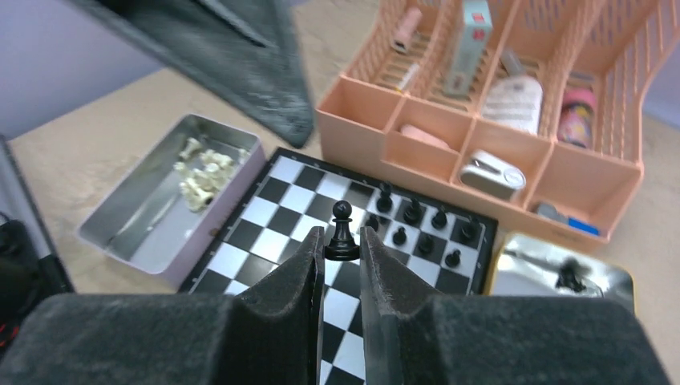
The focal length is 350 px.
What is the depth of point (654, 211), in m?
0.40
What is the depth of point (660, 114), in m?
0.49
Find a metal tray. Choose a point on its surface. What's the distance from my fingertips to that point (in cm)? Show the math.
Where the fingertips would meet: at (342, 233), depth ≈ 15.0 cm
Metal tray: at (143, 226), depth ≈ 40.2 cm
Forward = object depth - fingertip depth = 40.2 - 15.0 = 25.2 cm
Right of the fingertips ≈ -23.5 cm
Down from the fingertips ≈ 1.8 cm
Distance = sqrt(forward^2 + right^2 + down^2) = sqrt(25.2^2 + (-23.5)^2 + 1.8^2) = 34.5 cm
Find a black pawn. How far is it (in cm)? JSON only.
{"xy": [400, 234], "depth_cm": 37.0}
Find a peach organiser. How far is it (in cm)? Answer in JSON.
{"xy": [596, 44], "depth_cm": 48.8}
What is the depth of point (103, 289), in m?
0.36
